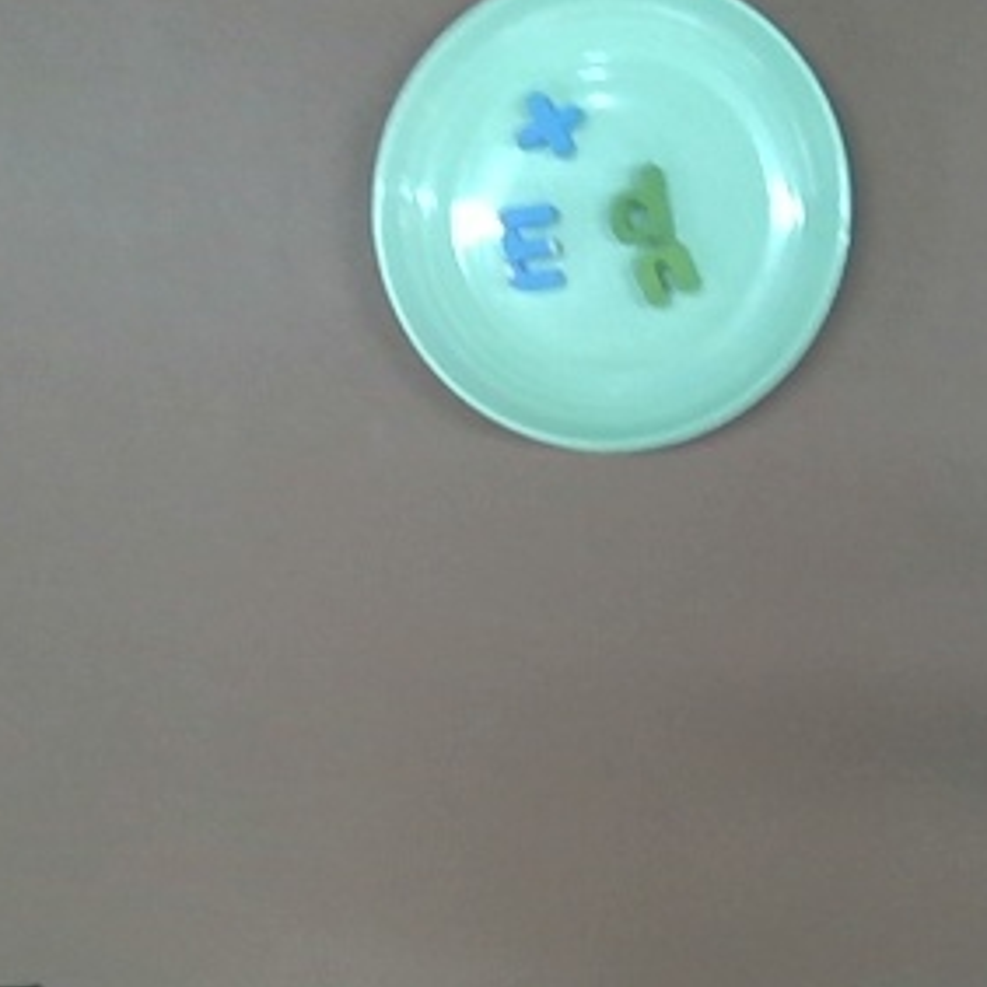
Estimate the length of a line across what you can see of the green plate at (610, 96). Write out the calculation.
Physical span ≈ 20.0 cm
Edge pixels: (376, 206), (848, 206)
Span in the image = 848 - 376 = 472 px
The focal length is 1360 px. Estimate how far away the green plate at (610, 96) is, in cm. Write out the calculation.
Distance = focal length * physical span / span in the image = 1360 * 20.0 / 472 = 57.6 cm
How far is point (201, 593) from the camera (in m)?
0.637
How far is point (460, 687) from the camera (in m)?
0.635
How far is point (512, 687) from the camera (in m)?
0.634
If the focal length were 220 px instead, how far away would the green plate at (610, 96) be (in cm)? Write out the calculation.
Distance = focal length * physical span / span in the image = 220 * 20.0 / 472 = 9.3 cm
